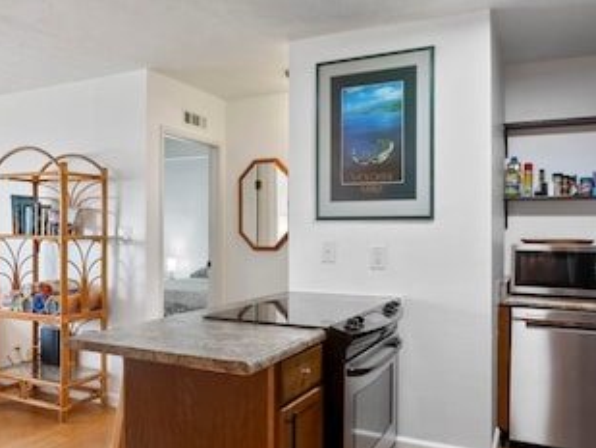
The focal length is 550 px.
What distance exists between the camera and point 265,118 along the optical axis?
457cm

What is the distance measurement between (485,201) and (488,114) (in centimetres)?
44

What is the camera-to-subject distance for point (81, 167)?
4.05 metres

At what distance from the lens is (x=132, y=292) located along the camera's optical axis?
3861 millimetres

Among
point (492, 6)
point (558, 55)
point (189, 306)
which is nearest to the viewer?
point (492, 6)

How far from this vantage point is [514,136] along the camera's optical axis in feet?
12.5

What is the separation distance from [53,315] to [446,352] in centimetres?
258

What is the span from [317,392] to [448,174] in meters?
1.48

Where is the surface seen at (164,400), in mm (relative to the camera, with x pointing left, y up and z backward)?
(448, -591, -1787)

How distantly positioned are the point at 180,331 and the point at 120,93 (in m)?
2.51

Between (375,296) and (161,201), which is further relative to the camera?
(161,201)

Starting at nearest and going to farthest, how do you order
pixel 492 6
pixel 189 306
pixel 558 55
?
1. pixel 492 6
2. pixel 558 55
3. pixel 189 306

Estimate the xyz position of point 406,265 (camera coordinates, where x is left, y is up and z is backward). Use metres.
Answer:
(-0.57, -0.23, -3.02)

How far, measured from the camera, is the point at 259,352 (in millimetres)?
1605

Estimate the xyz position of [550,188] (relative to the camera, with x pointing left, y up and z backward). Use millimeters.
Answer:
(-1589, 220, -3625)

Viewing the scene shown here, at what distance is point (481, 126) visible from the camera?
9.43ft

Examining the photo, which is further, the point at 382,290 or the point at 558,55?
the point at 558,55

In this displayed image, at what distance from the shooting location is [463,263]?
290cm

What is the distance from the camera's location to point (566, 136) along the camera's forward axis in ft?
12.2

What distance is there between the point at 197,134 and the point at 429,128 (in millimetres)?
2053

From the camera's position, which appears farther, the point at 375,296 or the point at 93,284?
the point at 93,284

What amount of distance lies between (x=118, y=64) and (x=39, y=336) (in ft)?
6.90

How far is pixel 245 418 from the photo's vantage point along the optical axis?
1.68 metres
